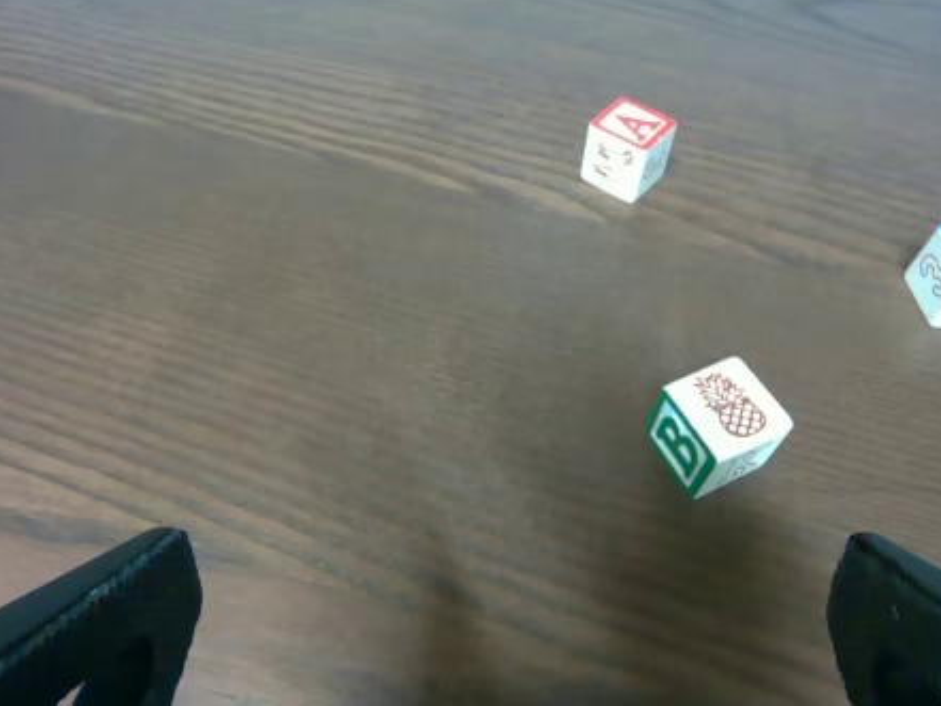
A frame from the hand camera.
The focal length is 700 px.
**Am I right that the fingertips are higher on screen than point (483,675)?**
yes

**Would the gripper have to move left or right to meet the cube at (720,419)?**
right

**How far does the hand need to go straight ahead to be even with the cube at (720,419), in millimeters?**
107 mm

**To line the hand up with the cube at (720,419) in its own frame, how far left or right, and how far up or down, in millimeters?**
right: 65 mm; down: 47 mm

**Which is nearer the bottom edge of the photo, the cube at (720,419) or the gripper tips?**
the gripper tips

